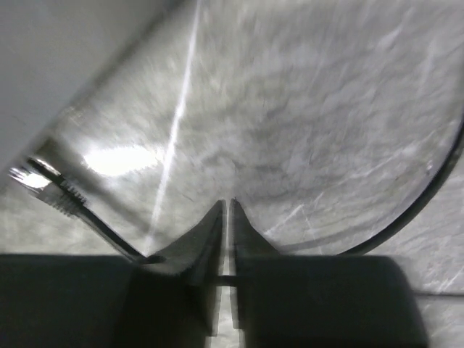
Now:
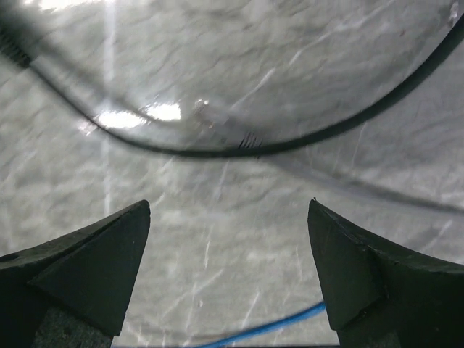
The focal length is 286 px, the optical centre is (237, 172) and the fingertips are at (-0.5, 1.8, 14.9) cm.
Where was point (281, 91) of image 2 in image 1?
[307, 220]
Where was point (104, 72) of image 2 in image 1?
[151, 212]
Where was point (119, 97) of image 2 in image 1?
[162, 231]
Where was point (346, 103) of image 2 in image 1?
[356, 226]
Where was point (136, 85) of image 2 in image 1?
[180, 220]
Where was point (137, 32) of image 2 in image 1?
[188, 180]
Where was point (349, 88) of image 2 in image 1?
[358, 215]
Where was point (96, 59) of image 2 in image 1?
[146, 201]
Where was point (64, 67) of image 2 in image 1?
[113, 208]
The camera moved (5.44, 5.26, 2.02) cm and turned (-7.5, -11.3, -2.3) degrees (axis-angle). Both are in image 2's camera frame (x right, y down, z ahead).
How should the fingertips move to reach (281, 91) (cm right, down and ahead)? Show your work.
Match in image 1: (307, 220)
Lens distortion: small
With the camera's turn undone = (307, 220) rotated by (7.5, 11.3, 2.3) degrees = (368, 188)
Disparity in y = 188 - 91 = 97 px
Pixels from centre = 188 - 172 = 16 px
Depth = (focal length * move down - pixels from centre * move ahead) / disparity = (286 * 5.26 - 16 * 2.02) / 97 = (1504.36 - 32.32) / 97 = 1472.04 / 97 = 15.2 cm
Right of the camera = (x - centre x) * depth / focal length = (281 - 237) * 15.2 / 286 = 2.3 cm
Down from the camera = (y - centre y) * depth / focal length = (91 - 172) * 15.2 / 286 = -4.3 cm
From the fingertips = (right, down, depth) - fingertips = (2.3, -4.3, 15.2) - (-0.5, 1.8, 14.9) = (2.8, -6.1, 0.3) cm
Between the fingers? no
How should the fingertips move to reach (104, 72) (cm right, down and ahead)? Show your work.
Match in image 1: (151, 212)
Lens distortion: small
With the camera's turn undone = (151, 212) rotated by (7.5, 11.3, 2.3) degrees = (210, 171)
Disparity in x = 210 - 104 = 106 px
Pixels from centre = 210 - 237 = -27 px
Depth = (focal length * move right - pixels from centre * move ahead) / disparity = (286 * 5.44 - (-27) * 2.02) / 106 = (1555.84 - (-54.54)) / 106 = 1610.38 / 106 = 15.2 cm
Right of the camera ≈ -7.2 cm
Down from the camera ≈ -5.4 cm
From the fingertips = (right, down, depth) - fingertips = (-7.2, -5.4, 15.2) - (-0.5, 1.8, 14.9) = (-6.7, -7.2, 0.3) cm
Between the fingers? no
